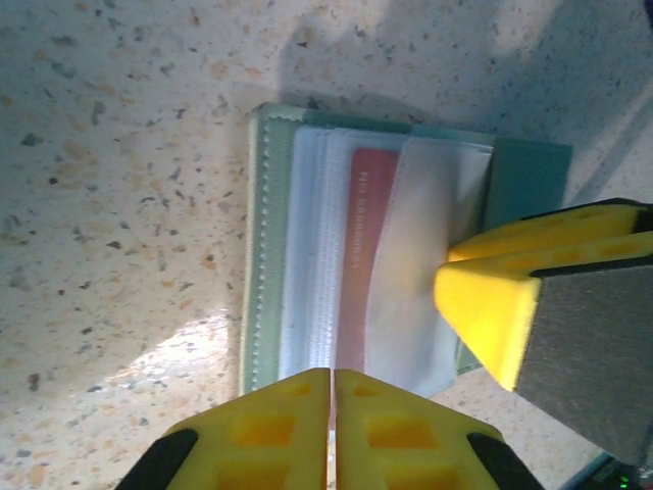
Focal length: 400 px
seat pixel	not found
